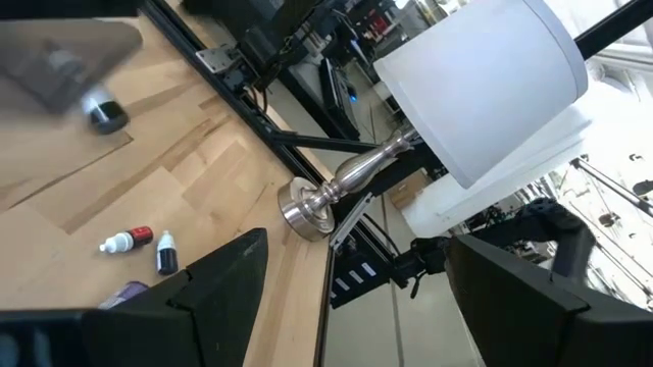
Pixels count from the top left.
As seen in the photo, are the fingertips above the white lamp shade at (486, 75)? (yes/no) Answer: No.
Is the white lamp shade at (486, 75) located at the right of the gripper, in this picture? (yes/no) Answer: Yes.
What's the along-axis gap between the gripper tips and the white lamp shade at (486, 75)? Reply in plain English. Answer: 34.5 cm forward.
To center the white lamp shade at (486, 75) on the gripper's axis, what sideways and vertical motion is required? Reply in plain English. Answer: Go 18.8 cm right and 4.6 cm up.
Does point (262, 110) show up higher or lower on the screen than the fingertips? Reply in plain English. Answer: Point (262, 110) is higher in the image.
